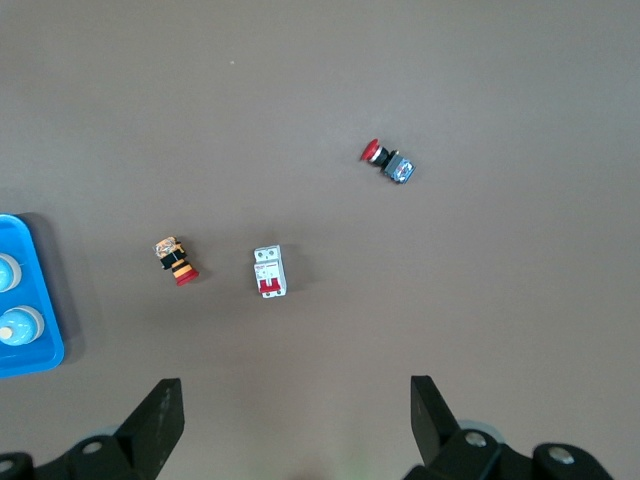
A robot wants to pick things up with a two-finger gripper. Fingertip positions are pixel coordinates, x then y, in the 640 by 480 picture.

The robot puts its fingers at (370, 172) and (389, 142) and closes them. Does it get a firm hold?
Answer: Yes

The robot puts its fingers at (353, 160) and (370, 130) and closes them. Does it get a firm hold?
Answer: No

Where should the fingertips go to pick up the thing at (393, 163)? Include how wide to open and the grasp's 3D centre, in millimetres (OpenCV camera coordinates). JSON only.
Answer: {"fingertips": [[377, 176], [397, 147]], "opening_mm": 56, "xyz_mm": [103, -126, 612]}

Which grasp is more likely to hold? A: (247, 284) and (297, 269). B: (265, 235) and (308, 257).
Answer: A

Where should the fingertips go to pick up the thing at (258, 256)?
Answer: [[252, 273], [289, 267]]

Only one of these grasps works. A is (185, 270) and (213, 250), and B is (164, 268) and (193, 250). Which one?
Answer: B

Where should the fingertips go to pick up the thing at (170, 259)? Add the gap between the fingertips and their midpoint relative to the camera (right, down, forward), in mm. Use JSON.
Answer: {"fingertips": [[165, 234], [192, 282]], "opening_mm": 89, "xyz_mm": [-233, 28, 632]}

